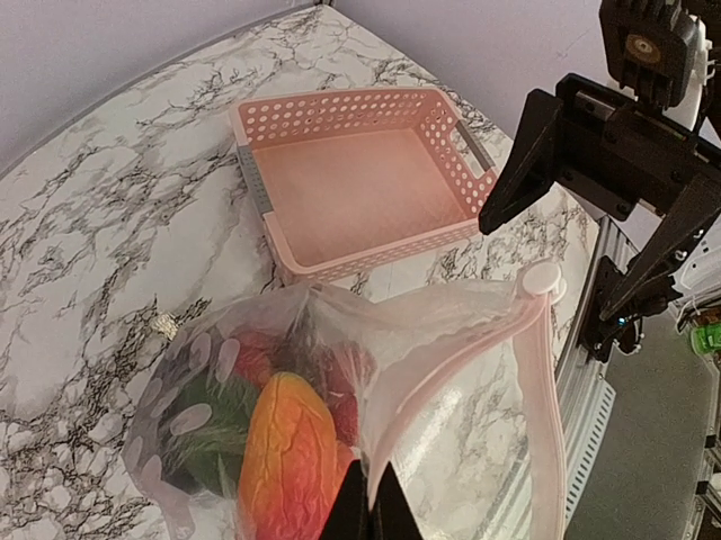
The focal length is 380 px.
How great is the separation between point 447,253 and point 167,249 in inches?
13.10

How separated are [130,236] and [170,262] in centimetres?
5.8

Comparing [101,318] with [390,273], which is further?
[390,273]

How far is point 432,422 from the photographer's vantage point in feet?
1.265

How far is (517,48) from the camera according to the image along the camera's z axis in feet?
1.757

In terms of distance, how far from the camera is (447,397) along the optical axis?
40.3 centimetres

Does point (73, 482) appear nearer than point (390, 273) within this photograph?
Yes

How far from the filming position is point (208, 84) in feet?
1.505

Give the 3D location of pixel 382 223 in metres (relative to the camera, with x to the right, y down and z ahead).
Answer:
(0.018, -0.066, 0.458)

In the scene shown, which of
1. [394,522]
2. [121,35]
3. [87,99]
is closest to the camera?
[394,522]

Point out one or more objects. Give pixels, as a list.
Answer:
- pink zipper strip (451, 360)
- mango (287, 451)

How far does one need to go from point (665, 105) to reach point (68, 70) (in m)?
0.577

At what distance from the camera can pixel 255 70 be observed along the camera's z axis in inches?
19.53

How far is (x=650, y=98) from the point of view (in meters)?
0.121

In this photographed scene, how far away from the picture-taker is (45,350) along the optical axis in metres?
0.278

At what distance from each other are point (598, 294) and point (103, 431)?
68.1 cm

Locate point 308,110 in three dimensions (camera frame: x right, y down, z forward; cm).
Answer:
(-7.0, -19.8, 41.9)

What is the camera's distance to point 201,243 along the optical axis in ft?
1.231
